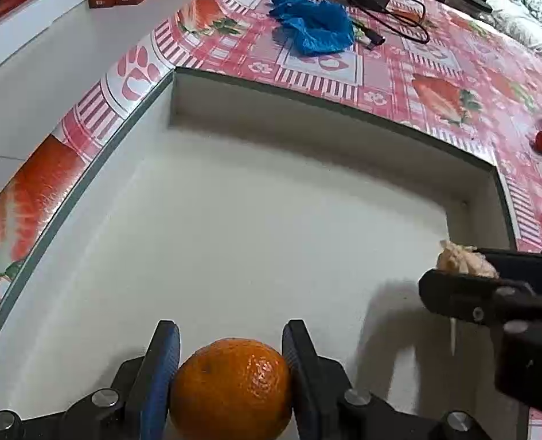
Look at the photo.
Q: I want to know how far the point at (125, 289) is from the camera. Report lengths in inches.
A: 5.6 inches or so.
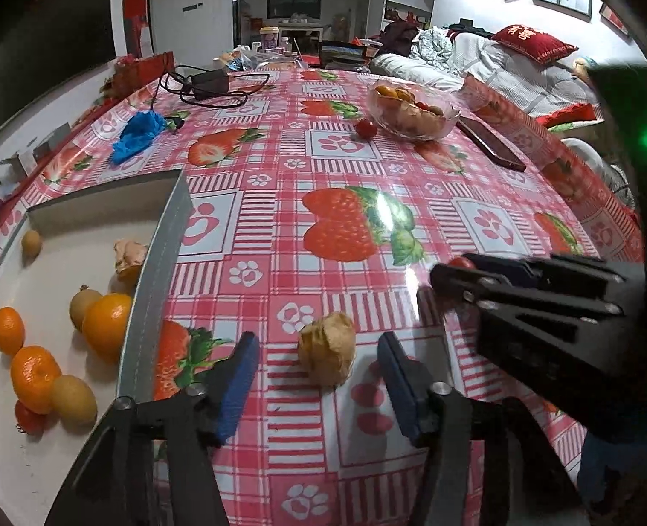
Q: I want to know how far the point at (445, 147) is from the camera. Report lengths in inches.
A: 11.3 inches or so.
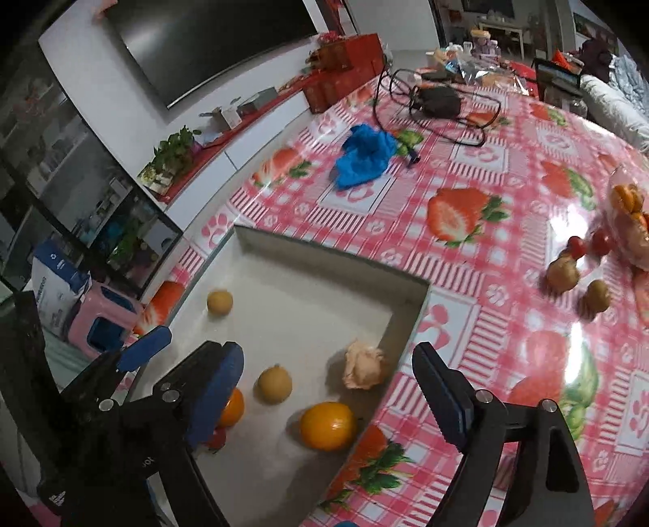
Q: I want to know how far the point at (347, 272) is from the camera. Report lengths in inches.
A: 7.8 inches or so.
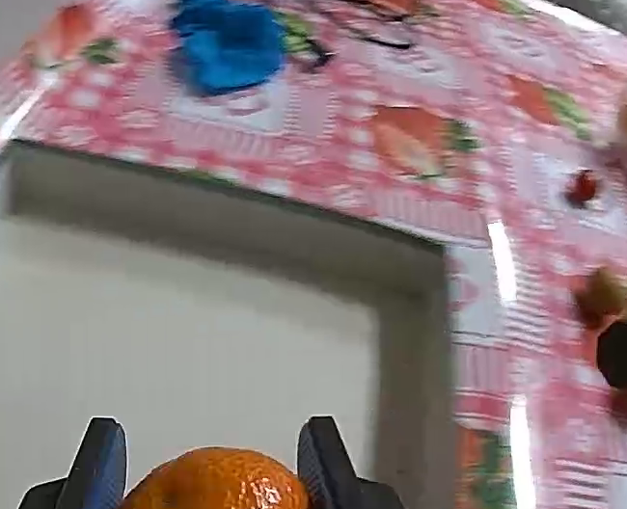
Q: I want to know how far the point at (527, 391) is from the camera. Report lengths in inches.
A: 10.1 inches or so.
